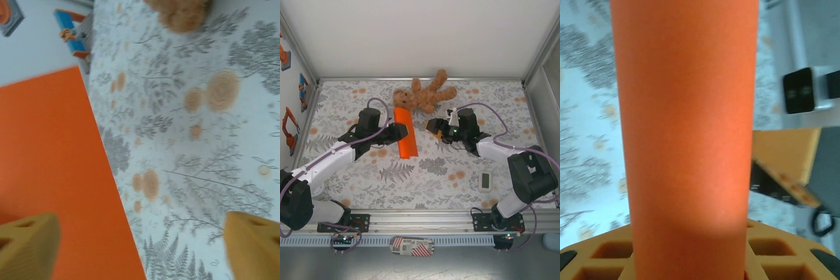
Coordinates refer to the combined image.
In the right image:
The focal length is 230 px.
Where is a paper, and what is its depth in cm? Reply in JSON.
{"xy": [685, 116], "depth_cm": 4.2}
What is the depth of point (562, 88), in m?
0.225
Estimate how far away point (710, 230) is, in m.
0.047
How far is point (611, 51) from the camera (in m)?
0.272
